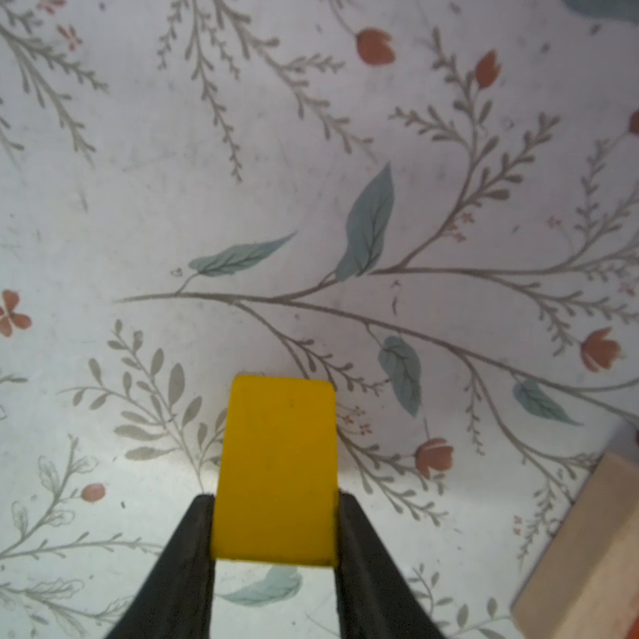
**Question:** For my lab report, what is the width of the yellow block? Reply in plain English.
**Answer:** I'd estimate 2.9cm.

